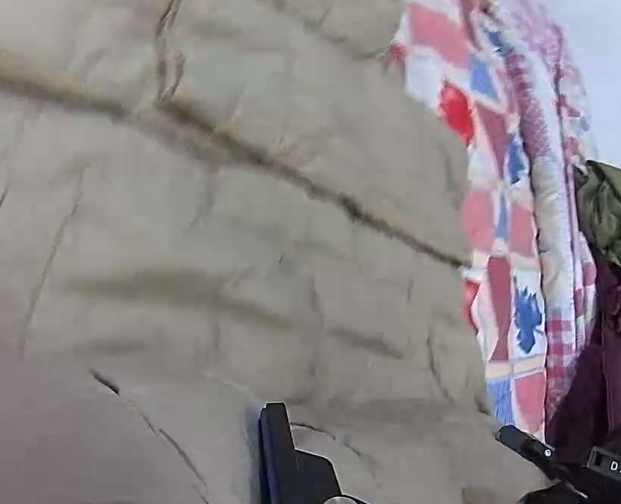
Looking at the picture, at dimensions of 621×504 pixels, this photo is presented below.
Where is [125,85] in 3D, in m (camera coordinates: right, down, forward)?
(-0.108, -0.104, 0.255)

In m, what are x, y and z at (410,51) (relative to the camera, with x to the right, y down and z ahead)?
(0.151, -0.288, 0.620)

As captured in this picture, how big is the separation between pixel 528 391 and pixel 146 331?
0.633 metres

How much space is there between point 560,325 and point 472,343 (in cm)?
36.8

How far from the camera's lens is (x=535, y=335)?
2.385ft

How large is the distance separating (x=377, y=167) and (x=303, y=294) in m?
0.155

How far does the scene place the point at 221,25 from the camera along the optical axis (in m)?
0.319

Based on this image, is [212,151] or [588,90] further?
[588,90]

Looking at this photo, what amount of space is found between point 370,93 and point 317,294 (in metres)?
0.214

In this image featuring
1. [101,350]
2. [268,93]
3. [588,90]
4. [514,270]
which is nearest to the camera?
[101,350]

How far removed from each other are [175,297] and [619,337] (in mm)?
805

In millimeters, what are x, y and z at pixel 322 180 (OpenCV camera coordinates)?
(11, -57, 370)

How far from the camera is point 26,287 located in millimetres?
187

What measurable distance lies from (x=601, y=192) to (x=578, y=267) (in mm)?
166

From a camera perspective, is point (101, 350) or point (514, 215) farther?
point (514, 215)

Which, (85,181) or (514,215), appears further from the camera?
(514,215)

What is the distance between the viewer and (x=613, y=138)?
1.094m

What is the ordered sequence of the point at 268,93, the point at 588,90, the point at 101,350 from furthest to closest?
the point at 588,90
the point at 268,93
the point at 101,350

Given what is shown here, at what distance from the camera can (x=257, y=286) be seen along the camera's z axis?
28.3 centimetres

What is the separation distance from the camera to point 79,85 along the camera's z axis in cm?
23.2

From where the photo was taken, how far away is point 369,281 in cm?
39.0

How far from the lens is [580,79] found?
109.3 centimetres

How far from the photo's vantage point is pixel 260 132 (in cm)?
32.2
